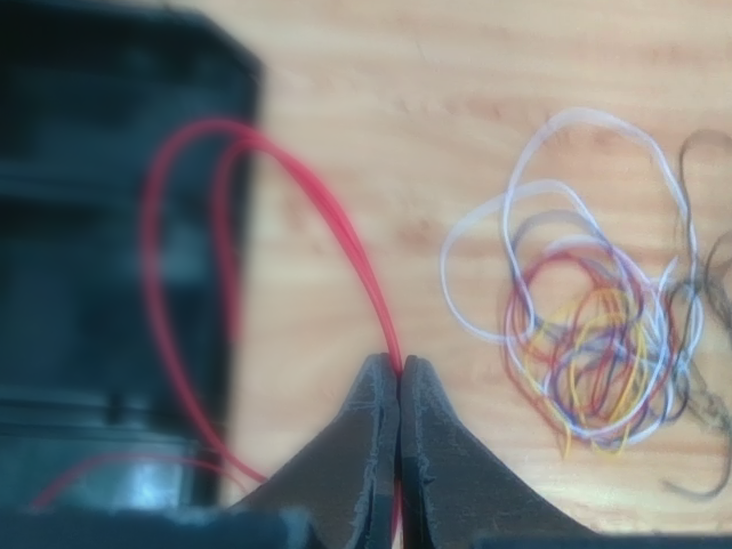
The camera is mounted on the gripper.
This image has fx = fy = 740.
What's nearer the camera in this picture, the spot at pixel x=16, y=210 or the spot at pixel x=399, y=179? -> The spot at pixel x=16, y=210.
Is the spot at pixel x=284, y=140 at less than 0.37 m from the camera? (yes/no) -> No.
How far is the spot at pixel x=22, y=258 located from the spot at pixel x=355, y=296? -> Around 0.213 m.
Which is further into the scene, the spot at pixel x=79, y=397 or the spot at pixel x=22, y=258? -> The spot at pixel x=22, y=258.
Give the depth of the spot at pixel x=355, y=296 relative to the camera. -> Around 0.503 m.
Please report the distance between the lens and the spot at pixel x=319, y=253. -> Around 0.508 m.
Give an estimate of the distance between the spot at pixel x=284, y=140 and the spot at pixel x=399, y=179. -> Around 0.085 m.
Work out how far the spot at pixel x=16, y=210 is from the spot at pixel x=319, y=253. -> Around 0.185 m.
